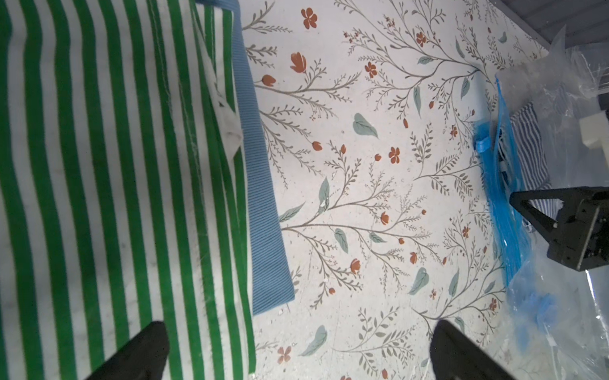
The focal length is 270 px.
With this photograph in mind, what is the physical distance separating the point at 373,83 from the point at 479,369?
0.763 ft

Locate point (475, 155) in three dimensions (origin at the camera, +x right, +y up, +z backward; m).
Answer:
(0.214, 0.041, -0.344)

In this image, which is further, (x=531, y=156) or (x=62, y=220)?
(x=531, y=156)

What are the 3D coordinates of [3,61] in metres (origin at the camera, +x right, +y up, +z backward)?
(-0.113, 0.046, -0.097)

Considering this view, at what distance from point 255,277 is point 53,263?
0.09m

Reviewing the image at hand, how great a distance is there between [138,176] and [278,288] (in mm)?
102

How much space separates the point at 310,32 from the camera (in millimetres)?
222

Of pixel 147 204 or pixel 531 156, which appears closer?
pixel 147 204

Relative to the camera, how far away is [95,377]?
0.224 ft

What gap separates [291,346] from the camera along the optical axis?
208 mm

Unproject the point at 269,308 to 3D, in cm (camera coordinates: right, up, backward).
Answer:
(-2.2, -6.8, -16.6)

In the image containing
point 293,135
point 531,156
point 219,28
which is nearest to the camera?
point 219,28

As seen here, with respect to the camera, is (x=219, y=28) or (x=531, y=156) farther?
(x=531, y=156)

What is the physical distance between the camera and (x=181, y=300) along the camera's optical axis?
12.5 cm

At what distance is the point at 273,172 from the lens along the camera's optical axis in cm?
20.3

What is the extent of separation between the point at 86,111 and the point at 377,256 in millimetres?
233

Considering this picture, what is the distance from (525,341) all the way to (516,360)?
3.0cm

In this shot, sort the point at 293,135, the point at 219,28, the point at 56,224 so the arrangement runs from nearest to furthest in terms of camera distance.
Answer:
the point at 56,224 < the point at 219,28 < the point at 293,135

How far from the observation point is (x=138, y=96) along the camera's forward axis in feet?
0.38

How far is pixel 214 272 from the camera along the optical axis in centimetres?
13.0

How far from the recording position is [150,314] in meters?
0.12

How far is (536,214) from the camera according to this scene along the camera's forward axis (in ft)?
1.03

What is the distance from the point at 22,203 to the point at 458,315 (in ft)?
1.24
